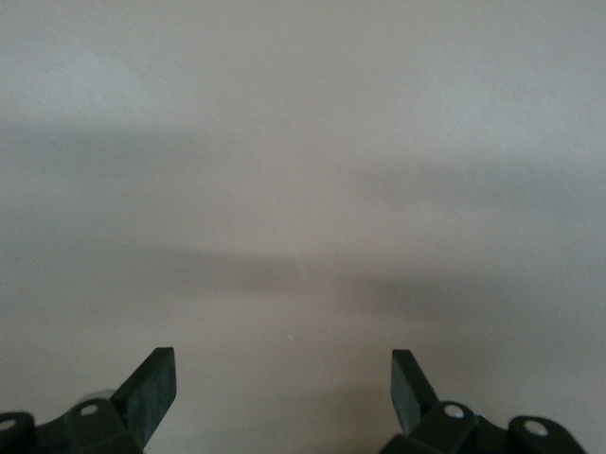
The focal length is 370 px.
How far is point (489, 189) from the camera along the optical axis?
0.260 meters

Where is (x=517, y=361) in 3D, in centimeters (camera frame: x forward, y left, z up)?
(29.8, -17.3, -10.7)

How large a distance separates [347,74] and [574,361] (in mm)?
292

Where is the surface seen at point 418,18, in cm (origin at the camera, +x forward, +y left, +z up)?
(23.2, -7.2, 13.5)

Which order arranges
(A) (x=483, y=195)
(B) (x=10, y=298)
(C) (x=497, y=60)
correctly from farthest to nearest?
(B) (x=10, y=298) → (A) (x=483, y=195) → (C) (x=497, y=60)

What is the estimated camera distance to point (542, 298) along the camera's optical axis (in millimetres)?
283

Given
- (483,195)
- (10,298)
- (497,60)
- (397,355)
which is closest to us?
(397,355)

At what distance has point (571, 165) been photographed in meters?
0.255

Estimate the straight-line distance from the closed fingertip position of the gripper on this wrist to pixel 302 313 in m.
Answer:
0.122

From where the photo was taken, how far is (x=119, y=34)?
235 millimetres

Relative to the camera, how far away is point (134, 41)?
23.6cm

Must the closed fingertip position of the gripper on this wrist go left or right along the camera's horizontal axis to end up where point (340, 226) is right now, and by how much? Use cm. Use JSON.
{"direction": "right", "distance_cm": 3.5}

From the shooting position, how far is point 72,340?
0.964ft

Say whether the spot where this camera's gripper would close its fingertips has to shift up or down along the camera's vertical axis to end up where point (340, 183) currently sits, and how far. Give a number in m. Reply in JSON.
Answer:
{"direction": "up", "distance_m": 0.096}

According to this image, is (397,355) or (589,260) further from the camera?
(589,260)

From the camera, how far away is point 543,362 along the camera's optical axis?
29.8 centimetres

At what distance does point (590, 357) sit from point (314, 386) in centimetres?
22.7

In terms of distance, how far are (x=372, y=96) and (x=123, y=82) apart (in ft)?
0.546

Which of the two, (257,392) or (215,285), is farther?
(257,392)

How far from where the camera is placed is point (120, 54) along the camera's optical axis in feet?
0.782

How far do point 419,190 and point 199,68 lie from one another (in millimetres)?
172

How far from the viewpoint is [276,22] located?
0.233m

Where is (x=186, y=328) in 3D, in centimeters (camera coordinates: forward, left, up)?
(29.0, 9.5, -7.8)

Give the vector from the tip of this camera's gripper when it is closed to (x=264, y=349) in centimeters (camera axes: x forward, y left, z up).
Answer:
(13.1, 2.3, -3.3)

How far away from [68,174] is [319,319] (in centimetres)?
21.2

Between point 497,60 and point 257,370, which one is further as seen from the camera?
point 257,370
